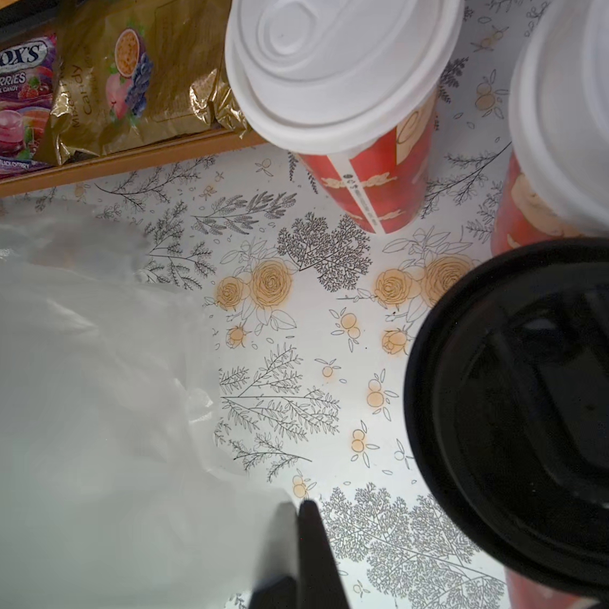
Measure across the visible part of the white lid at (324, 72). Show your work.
Actual size ≈ 8.1 cm
Edges: (227, 72), (440, 72)
Size in pixels = 440 − 227 = 213 px
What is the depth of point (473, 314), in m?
0.098
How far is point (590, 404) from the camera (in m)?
0.086
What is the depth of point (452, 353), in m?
0.100
